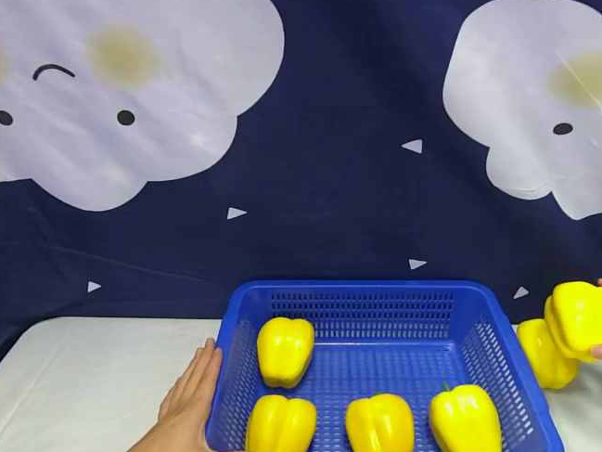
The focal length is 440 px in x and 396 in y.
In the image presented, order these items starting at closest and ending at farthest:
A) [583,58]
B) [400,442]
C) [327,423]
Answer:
[583,58]
[400,442]
[327,423]

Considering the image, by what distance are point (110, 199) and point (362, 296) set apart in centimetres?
35.1

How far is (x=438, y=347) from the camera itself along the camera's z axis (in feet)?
2.010

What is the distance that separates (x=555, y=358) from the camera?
532 mm

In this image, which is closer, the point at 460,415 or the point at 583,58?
the point at 583,58

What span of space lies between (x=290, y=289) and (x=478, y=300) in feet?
0.827

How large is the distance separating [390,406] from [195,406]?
20.4 cm

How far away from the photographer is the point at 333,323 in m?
0.622

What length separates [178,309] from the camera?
2.234ft

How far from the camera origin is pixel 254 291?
58.3 cm

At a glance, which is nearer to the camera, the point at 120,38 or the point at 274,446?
the point at 120,38

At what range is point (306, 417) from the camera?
482 mm

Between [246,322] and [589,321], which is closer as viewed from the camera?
[589,321]

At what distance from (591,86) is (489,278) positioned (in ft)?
1.022

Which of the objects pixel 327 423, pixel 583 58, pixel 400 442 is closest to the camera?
pixel 583 58

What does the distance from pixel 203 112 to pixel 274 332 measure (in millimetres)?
313

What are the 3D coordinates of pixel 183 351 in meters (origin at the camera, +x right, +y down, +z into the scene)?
(-0.169, 0.200, 0.646)

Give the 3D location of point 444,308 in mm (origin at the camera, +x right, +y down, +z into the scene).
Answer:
(200, 127, 598)

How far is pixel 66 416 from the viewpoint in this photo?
0.559m

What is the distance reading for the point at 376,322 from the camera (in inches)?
24.23

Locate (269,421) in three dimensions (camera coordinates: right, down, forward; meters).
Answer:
(-0.032, 0.228, 0.466)

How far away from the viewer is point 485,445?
448mm

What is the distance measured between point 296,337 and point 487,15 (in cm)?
45.0
